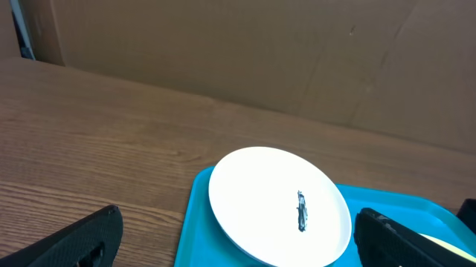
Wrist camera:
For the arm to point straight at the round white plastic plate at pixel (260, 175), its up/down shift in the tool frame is 0.138 meters down.
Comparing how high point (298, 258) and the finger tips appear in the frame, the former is lower.
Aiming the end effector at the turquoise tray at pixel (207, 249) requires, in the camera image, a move down.
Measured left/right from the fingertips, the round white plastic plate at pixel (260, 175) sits 0.032 meters to the right.
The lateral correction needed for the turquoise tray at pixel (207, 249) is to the left.
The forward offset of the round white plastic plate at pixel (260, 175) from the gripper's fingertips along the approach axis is 0.221 meters.
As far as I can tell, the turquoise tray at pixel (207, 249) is 0.259 meters from the camera.
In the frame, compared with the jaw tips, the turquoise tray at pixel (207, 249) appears lower.
